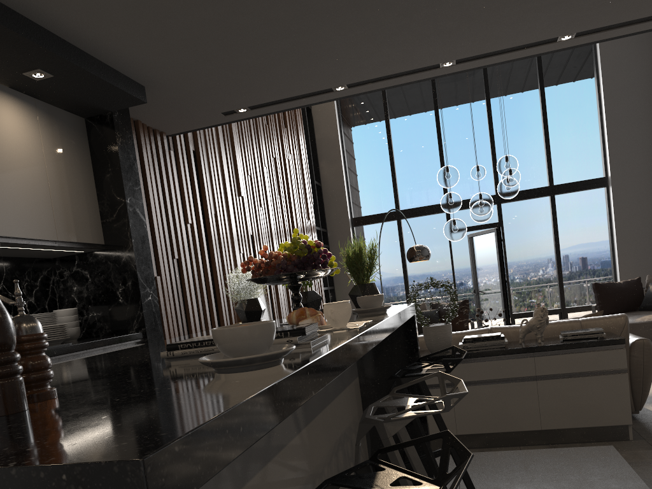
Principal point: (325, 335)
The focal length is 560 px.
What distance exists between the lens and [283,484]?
1512mm

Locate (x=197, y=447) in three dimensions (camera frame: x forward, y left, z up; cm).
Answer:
(48, 11, -10)

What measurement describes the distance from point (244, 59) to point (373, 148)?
7102 mm

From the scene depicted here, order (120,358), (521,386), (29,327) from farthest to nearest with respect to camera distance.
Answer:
(521,386) > (120,358) > (29,327)

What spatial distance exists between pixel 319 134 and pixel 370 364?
8.21 meters

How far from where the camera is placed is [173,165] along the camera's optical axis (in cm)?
443

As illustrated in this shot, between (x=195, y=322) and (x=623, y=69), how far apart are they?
8119mm

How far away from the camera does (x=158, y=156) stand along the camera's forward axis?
167 inches

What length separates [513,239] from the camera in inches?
377

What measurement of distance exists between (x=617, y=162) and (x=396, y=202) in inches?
140

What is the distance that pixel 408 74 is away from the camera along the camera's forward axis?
3.81 metres

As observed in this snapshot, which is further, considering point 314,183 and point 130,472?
point 314,183

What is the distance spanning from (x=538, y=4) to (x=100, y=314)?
125 inches

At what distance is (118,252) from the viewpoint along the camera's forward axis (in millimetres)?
3590

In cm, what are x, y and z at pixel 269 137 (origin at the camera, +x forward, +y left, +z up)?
(683, 70, 243)

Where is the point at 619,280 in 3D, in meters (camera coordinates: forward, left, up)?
(9.03, -4.75, 0.89)

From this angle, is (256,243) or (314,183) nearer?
(256,243)

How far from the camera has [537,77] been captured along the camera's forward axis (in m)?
9.22

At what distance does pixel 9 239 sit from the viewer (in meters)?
2.88

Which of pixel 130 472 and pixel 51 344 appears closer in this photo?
pixel 130 472

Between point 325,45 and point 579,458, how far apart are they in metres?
2.65

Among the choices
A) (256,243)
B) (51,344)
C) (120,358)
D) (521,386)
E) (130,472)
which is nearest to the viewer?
(130,472)

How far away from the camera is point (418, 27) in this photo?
3.10 metres
